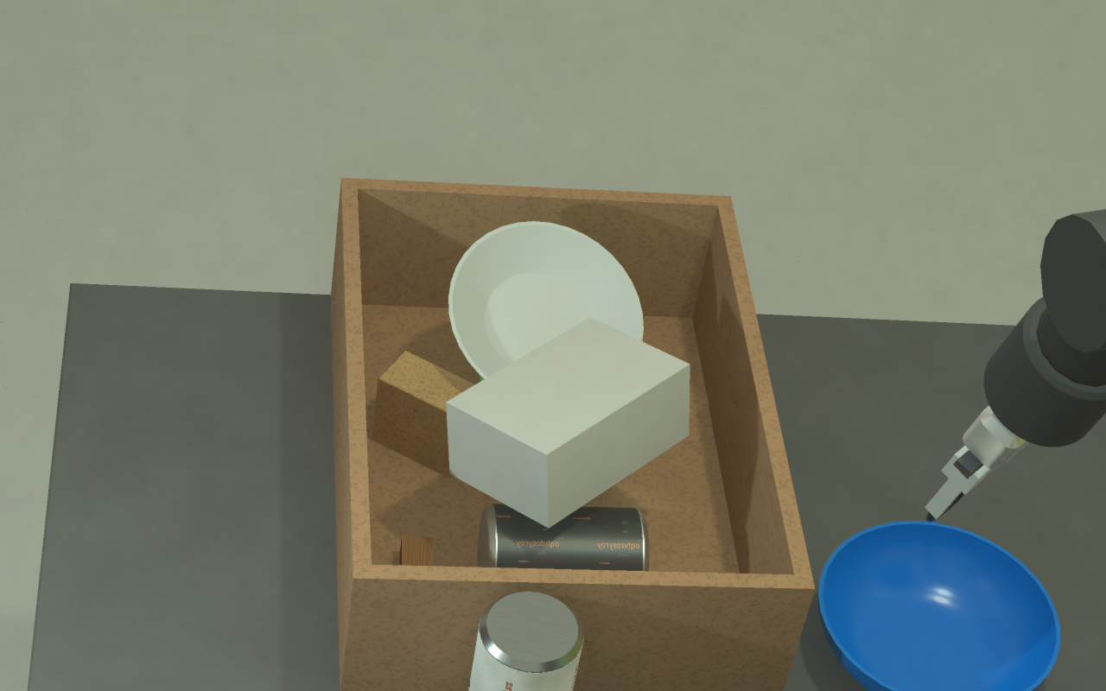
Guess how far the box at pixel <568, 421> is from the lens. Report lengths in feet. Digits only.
5.2
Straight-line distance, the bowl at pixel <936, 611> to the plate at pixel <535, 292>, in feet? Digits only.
1.2
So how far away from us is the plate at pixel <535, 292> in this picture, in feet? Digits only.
5.8
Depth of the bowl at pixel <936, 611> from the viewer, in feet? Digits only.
5.6
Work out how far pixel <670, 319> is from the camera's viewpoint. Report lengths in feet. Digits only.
6.3
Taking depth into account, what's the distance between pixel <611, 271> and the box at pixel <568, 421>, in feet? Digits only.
0.7
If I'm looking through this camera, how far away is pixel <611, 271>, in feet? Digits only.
5.8
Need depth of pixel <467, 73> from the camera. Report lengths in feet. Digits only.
10.4
